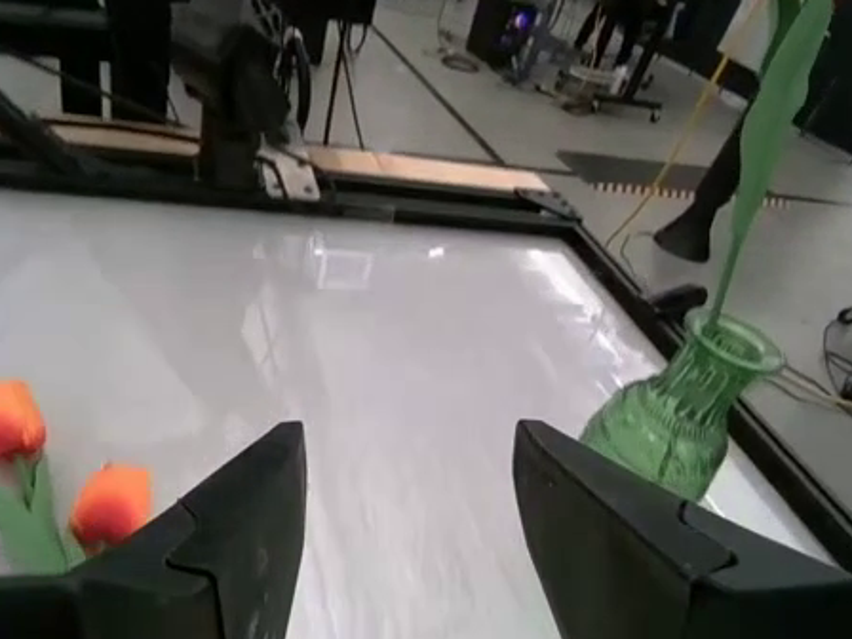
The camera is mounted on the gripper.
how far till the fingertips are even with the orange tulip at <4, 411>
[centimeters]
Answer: 18 centimeters
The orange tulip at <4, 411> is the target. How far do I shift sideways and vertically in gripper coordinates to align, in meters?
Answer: Left 0.19 meters, down 0.08 meters
